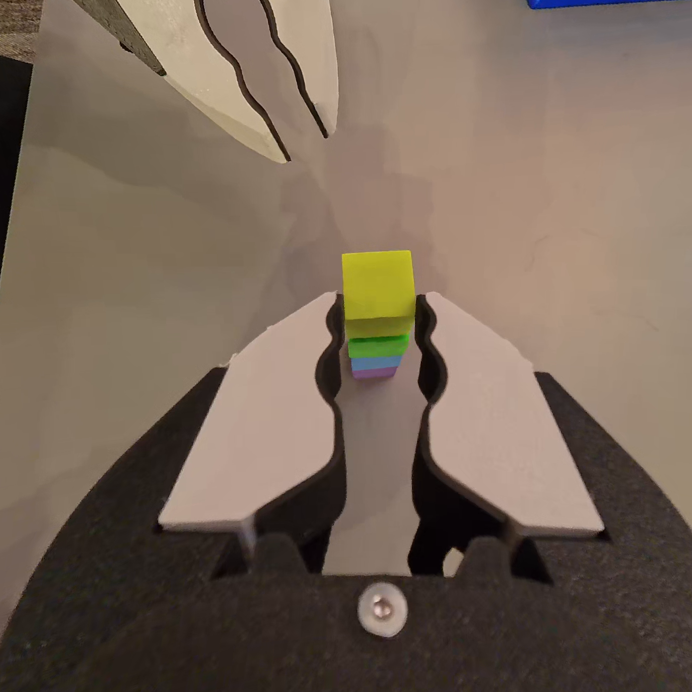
i need the depth for the surface at (114, 312)
Report lengths in cm. Return JSON. Answer: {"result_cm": 25.3}
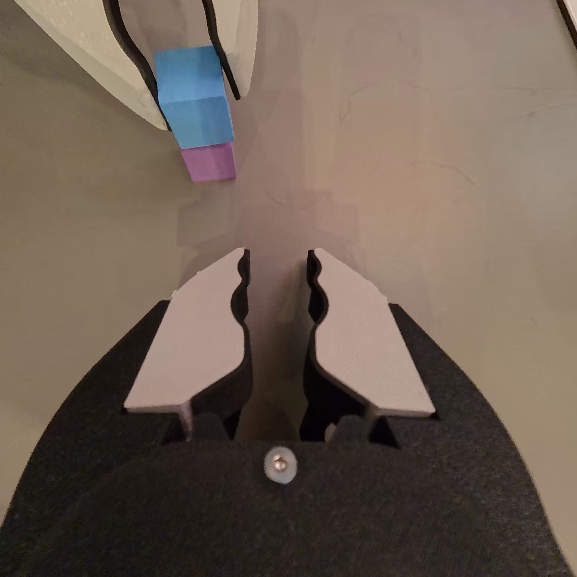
i need the depth for the surface at (365, 70)
Report lengths in cm. Return JSON. Answer: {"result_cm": 17.3}
